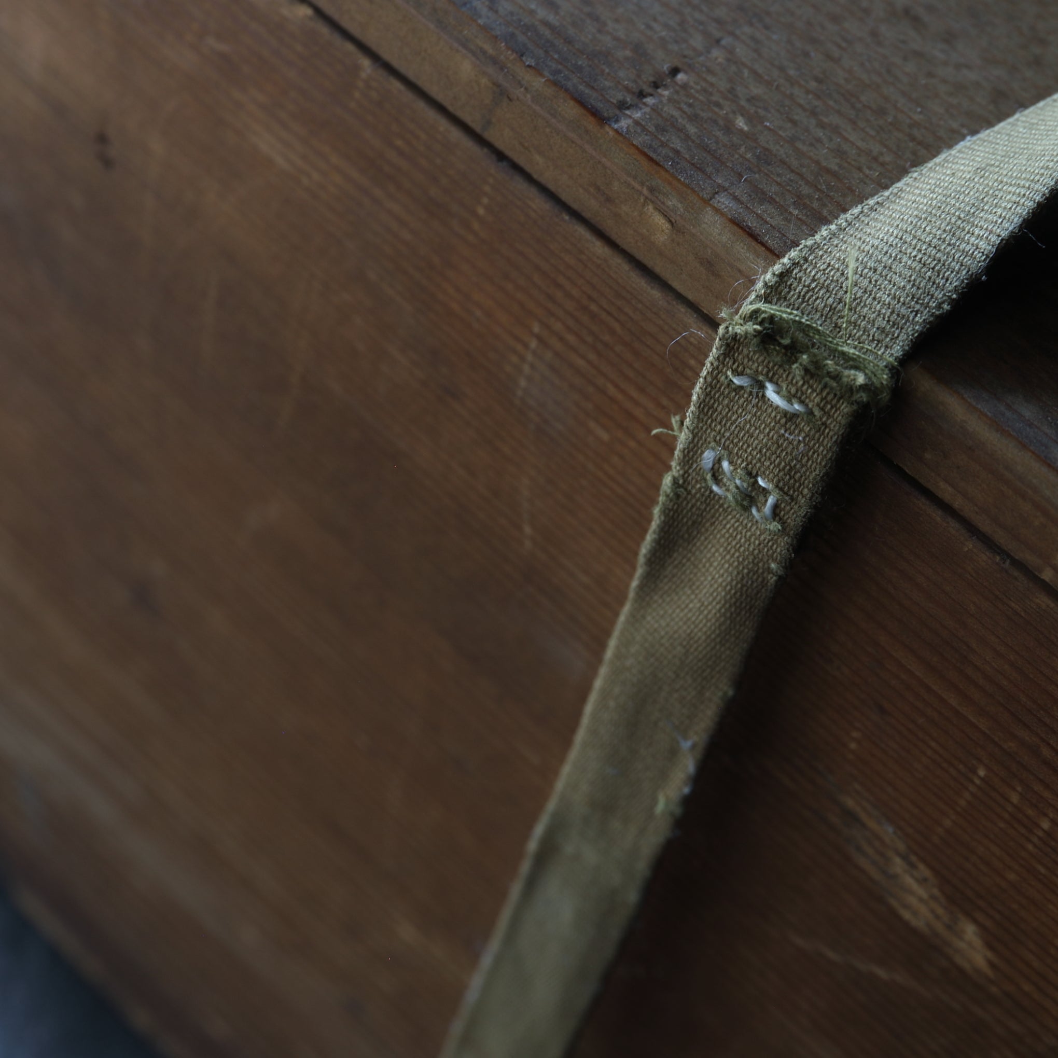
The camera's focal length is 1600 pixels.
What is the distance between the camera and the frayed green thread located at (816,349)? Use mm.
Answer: The picture puts the frayed green thread located at (816,349) at a depth of 219 millimetres.
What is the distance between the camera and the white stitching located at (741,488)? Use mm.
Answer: The picture puts the white stitching located at (741,488) at a depth of 231 millimetres.
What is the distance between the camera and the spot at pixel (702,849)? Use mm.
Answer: The picture puts the spot at pixel (702,849) at a depth of 293 millimetres.
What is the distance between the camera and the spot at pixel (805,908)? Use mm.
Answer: The picture puts the spot at pixel (805,908) at a depth of 284 millimetres.
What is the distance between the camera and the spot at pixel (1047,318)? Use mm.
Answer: The picture puts the spot at pixel (1047,318) at a depth of 232 millimetres.
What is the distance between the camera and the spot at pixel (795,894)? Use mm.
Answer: The picture puts the spot at pixel (795,894) at a depth of 284 millimetres.
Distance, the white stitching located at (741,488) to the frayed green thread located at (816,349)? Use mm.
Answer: distance from the white stitching located at (741,488) to the frayed green thread located at (816,349) is roughly 24 millimetres
